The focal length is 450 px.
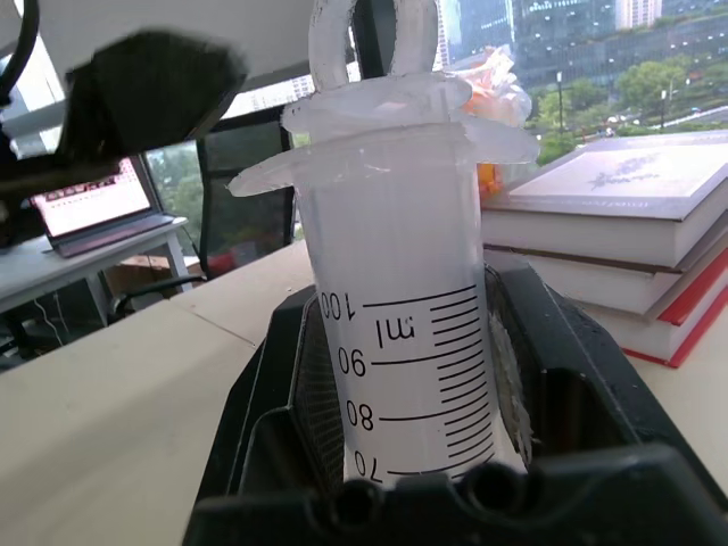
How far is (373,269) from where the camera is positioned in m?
0.08

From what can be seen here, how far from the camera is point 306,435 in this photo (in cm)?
6.5

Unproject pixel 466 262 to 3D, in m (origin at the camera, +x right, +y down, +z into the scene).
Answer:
(0.019, -0.002, 0.080)

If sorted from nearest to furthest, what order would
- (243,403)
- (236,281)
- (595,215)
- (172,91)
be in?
(243,403) → (172,91) → (595,215) → (236,281)

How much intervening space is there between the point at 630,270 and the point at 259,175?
0.877 feet

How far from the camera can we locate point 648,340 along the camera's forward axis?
11.95 inches

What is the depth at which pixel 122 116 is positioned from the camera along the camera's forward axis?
135 millimetres

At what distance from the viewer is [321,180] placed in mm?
76

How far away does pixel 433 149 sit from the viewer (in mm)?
73

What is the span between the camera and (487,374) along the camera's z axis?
0.279 feet

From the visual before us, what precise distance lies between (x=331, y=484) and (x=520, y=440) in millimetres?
31

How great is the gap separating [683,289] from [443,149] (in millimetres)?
268

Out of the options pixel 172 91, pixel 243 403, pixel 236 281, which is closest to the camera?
pixel 243 403

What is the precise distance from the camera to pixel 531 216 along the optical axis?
0.31m

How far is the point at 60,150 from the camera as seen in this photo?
14.4cm

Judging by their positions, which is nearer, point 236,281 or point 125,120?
point 125,120

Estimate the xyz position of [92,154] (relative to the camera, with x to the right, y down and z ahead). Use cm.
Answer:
(-8.5, -3.8, 14.3)

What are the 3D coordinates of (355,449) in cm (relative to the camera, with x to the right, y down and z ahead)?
(-0.1, 3.4, 8.6)

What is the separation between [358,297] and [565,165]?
0.38 meters

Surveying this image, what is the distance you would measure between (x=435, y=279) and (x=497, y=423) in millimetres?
34

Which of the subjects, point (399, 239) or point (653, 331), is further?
point (653, 331)

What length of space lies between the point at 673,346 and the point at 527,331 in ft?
1.00

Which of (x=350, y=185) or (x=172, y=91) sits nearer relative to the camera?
(x=350, y=185)
